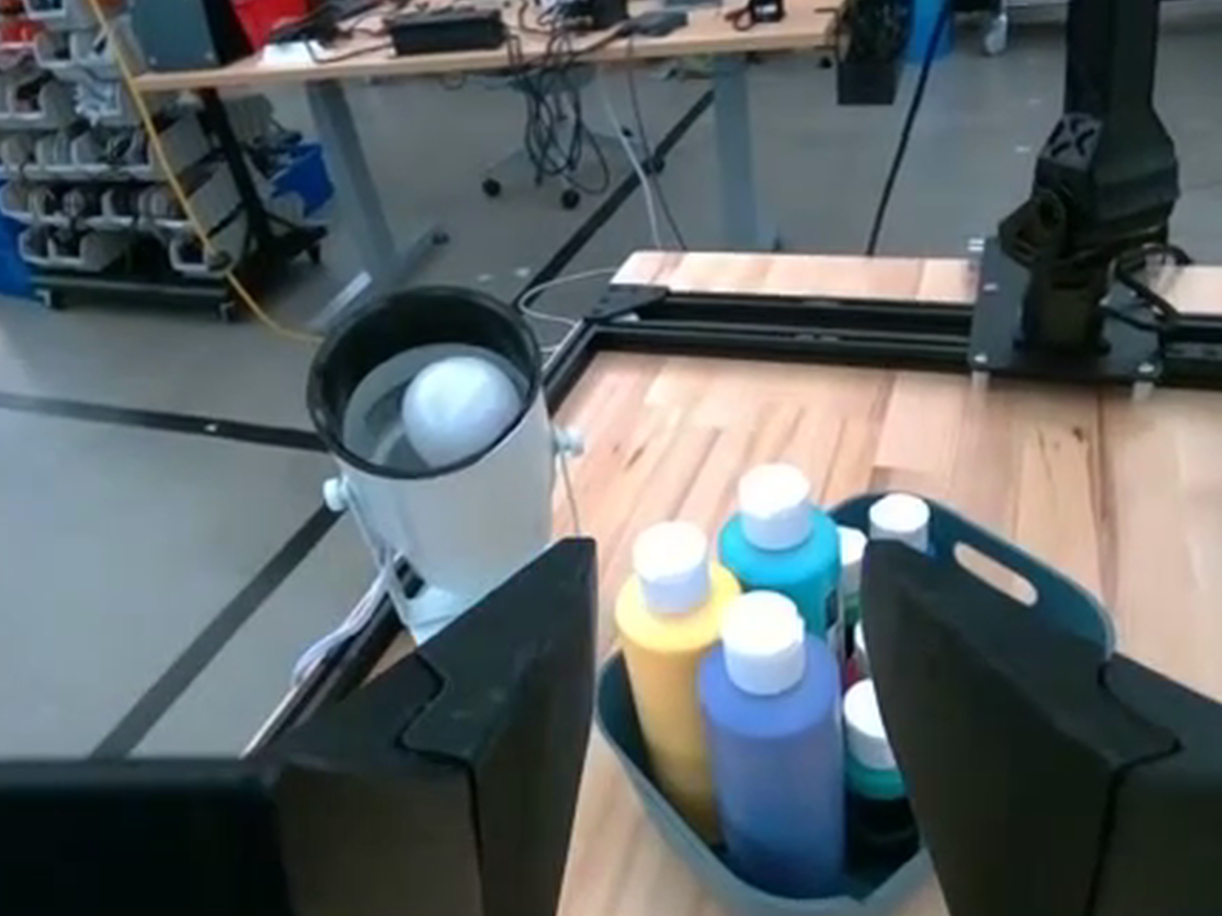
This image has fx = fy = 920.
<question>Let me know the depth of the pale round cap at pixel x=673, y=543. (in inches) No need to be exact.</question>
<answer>13in</answer>
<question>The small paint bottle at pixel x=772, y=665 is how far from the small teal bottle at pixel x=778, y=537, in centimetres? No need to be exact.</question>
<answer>6cm</answer>
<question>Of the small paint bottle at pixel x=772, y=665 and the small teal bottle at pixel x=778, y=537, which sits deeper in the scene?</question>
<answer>the small teal bottle</answer>
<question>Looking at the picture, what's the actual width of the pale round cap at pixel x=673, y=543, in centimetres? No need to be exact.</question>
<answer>3cm</answer>
